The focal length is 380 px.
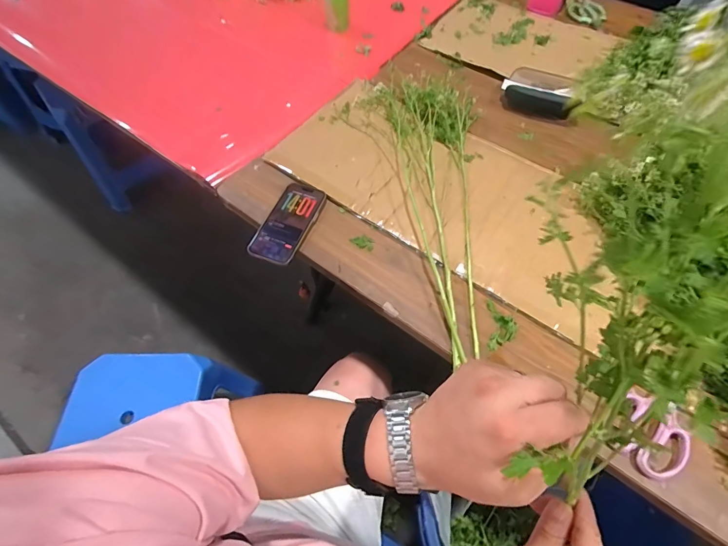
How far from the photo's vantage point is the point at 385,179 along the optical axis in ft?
2.299

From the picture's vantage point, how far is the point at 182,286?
1450 millimetres

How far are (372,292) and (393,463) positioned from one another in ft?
1.083

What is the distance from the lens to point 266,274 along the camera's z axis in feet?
4.852

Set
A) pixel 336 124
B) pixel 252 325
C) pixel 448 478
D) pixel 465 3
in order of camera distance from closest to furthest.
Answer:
pixel 448 478 < pixel 336 124 < pixel 465 3 < pixel 252 325

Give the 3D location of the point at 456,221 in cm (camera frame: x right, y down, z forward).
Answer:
(16.2, -9.0, 65.4)

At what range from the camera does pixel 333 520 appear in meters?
0.536

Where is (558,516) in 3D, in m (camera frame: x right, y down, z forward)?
(0.172, 0.216, 0.332)

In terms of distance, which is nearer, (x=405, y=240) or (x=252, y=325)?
(x=405, y=240)

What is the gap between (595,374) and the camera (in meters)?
0.276

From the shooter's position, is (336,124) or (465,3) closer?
(336,124)

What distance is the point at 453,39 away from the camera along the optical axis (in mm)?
952

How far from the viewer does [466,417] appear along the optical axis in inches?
9.99

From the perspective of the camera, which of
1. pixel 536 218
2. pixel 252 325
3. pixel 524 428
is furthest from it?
pixel 252 325

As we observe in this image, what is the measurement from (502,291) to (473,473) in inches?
15.20

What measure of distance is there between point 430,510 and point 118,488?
581 millimetres

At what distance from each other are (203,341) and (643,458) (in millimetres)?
1445

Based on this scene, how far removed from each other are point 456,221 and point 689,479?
46.1 cm

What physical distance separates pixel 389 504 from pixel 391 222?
867 mm

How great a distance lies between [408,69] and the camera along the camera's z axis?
855mm

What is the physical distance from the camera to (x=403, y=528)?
1.048m

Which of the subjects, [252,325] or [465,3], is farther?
[252,325]

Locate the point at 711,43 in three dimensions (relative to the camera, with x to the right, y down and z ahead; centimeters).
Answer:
(82.2, -54.3, 88.8)
